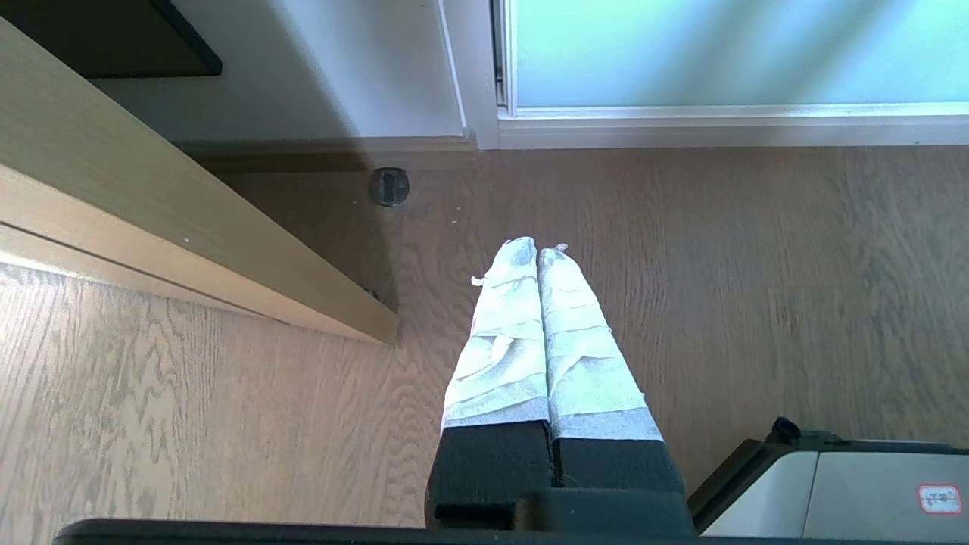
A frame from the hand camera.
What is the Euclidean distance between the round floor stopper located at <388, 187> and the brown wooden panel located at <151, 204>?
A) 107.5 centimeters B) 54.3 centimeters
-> B
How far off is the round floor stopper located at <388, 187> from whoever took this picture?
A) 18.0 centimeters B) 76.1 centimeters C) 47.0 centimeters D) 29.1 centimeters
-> B
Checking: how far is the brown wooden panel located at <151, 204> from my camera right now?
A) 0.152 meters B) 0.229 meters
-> B
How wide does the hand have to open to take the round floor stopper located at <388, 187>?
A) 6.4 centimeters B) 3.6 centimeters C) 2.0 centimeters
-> A
